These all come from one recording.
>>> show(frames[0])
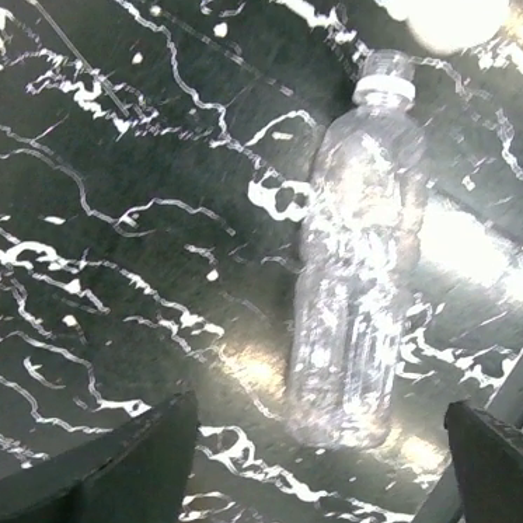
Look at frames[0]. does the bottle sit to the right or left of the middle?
right
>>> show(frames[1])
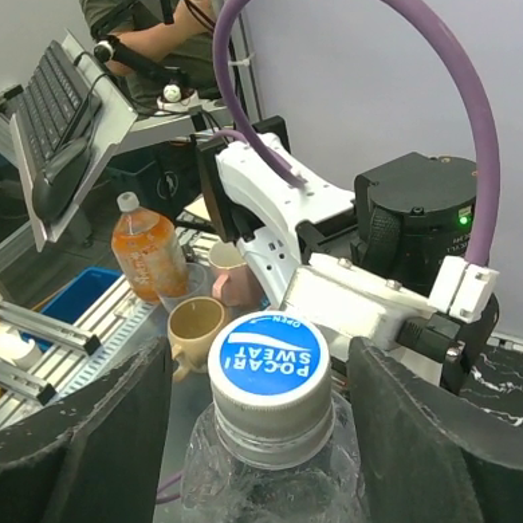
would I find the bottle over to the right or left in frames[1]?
left
